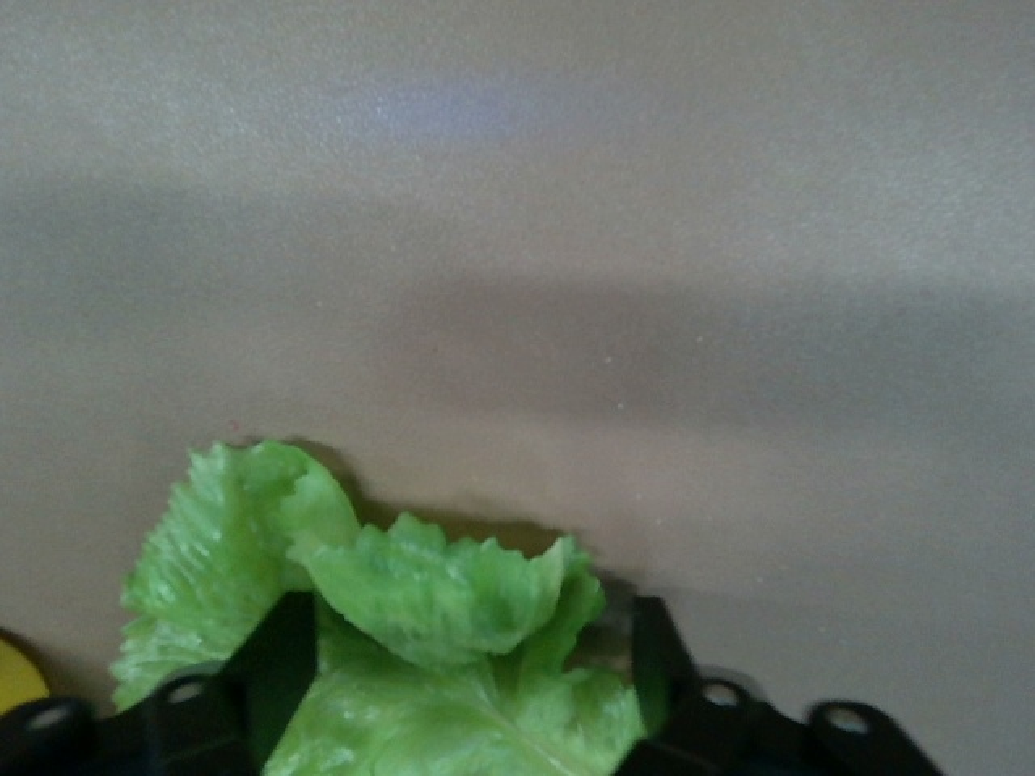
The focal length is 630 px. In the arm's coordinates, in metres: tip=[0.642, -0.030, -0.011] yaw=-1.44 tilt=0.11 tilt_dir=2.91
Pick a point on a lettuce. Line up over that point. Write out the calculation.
Lettuce: pixel (439, 649)
Going straight down, the gripper lands at: (480, 618)
Gap right in the image ≈ -0.006 m
Gap up in the image ≈ 0.012 m, after correcting for the viewing angle (in raw pixels, the point is below the landing spot)
Image right, in the arm's axes = (cos(yaw), sin(yaw)) = (cos(-1.44), sin(-1.44)) = (0.130, -0.991)
Image up, in the arm's axes = (-sin(yaw), cos(yaw)) = (0.991, 0.130)
Move = gap right * image right + gap up * image up = -0.006 * (0.130, -0.991) + 0.012 * (0.991, 0.130) = (0.011, 0.008) m
Target = tip + move = (0.642, -0.030) + (0.011, 0.008) = (0.653, -0.022) m
Distance to move = sqrt(0.011^2 + 0.008^2) = 0.014 m
Lined up before moving (within 0.02 m)? 0.014 < 0.02, so yes
